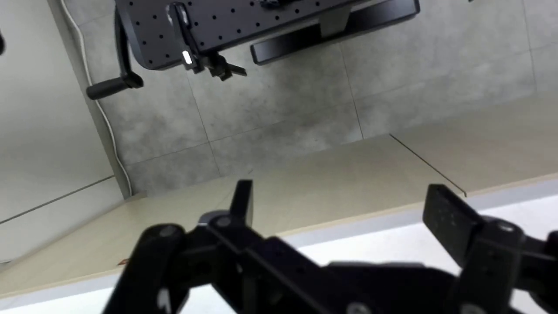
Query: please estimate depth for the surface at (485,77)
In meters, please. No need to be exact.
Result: ~1.23 meters.
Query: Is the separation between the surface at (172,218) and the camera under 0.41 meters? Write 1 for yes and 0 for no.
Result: 0
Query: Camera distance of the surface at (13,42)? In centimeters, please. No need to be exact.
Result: ~111 centimeters.
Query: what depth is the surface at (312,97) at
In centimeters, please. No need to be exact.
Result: ~133 centimeters.
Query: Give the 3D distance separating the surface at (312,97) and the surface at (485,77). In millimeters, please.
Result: ~666 millimeters.
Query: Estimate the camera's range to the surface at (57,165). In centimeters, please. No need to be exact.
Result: ~114 centimeters.
